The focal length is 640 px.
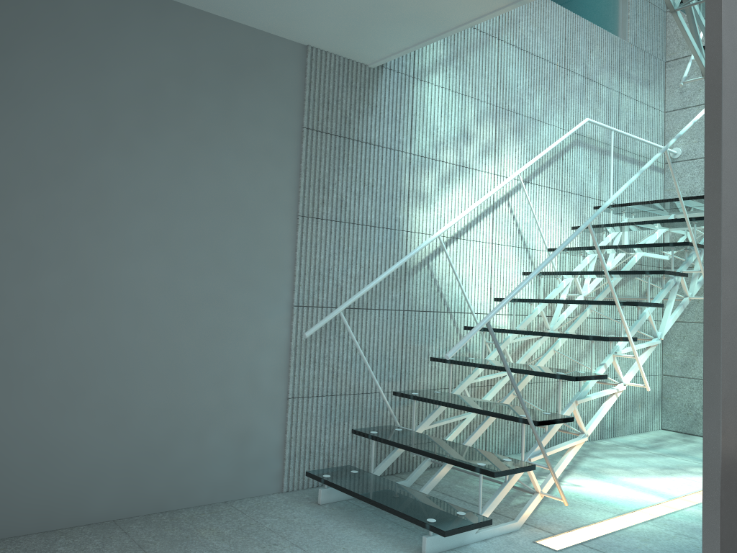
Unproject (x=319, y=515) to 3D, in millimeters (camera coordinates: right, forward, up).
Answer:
(-193, 2498, -1021)

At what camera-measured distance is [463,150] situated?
11.6 ft

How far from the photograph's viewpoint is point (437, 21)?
2.63 metres

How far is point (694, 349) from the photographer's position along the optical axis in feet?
15.2

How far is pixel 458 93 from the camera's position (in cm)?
354

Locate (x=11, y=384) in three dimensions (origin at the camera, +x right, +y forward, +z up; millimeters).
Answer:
(-1203, 2148, -437)

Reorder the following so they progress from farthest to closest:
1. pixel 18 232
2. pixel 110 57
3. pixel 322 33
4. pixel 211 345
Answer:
1. pixel 322 33
2. pixel 211 345
3. pixel 110 57
4. pixel 18 232

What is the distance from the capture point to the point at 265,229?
9.08 ft

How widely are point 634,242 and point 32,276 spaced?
394 centimetres

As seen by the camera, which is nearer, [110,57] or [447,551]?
[447,551]

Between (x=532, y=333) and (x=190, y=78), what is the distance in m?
1.89

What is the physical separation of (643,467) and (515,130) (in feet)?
6.73

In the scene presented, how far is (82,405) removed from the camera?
228 centimetres

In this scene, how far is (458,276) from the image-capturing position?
3340 millimetres

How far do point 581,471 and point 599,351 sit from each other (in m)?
1.14

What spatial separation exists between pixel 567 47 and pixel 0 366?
370 cm

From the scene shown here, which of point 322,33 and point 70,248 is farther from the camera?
point 322,33

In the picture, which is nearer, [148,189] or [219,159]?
[148,189]

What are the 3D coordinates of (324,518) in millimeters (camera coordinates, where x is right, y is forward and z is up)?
(-171, 2460, -1019)

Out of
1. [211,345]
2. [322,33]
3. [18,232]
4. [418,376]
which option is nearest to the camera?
[18,232]

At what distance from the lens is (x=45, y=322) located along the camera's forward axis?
2.22 meters

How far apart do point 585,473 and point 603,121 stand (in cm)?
238

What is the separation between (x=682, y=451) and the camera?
4033 millimetres
